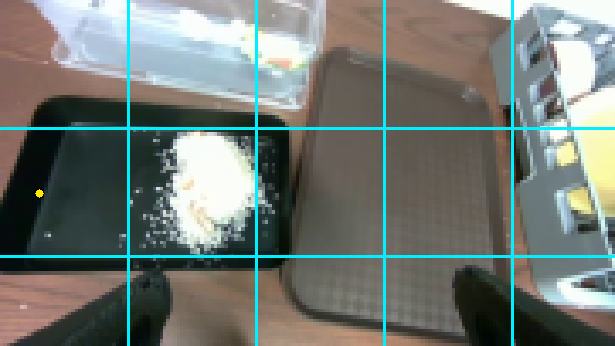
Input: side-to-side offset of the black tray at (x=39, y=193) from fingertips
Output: 0.282 m left.
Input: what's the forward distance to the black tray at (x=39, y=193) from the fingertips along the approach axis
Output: About 0.209 m.
